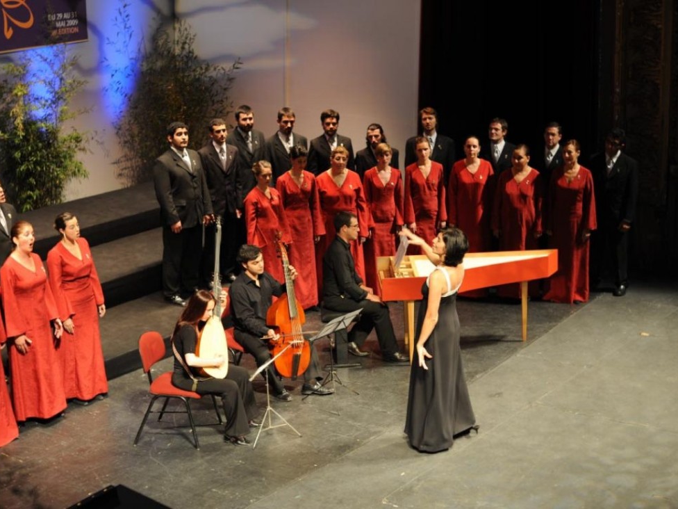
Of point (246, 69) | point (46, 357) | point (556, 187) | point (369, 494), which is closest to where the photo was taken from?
point (369, 494)

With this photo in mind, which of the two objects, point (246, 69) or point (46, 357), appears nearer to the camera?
point (46, 357)

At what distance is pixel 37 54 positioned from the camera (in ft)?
33.4

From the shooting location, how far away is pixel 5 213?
739 centimetres

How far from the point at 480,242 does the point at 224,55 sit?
3881 mm

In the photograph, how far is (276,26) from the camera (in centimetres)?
1123

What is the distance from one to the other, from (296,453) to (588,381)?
2.21 meters

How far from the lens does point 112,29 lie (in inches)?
433

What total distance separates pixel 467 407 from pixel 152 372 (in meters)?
2.46

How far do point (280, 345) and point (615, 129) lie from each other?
383cm

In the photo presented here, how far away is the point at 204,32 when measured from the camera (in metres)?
11.7

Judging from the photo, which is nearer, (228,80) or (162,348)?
(162,348)

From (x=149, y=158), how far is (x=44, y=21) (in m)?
1.86

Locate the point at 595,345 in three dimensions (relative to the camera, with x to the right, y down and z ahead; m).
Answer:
(1.91, 0.67, 8.15)

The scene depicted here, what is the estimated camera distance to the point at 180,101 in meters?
11.4

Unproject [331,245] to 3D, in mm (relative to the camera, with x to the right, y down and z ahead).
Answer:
(-57, -62, 7851)

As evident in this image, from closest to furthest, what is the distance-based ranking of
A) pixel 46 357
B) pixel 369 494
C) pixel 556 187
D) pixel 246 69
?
pixel 369 494 → pixel 46 357 → pixel 556 187 → pixel 246 69

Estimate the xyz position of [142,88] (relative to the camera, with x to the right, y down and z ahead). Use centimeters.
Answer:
(-204, -172, 1136)

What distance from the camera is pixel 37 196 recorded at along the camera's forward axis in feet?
33.5

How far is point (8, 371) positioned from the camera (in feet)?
23.9

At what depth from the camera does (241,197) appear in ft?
30.5

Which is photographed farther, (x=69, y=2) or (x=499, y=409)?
(x=69, y=2)

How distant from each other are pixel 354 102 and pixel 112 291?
3403 millimetres
